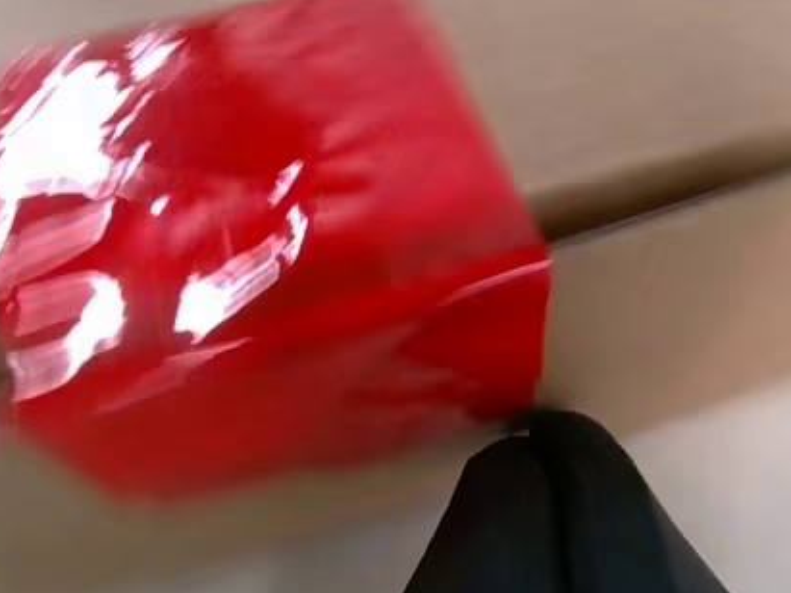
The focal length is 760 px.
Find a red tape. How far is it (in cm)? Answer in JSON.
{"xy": [268, 262], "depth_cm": 6.3}
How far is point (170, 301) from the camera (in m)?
0.061
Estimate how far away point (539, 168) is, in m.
0.070
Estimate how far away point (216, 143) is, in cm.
7.0
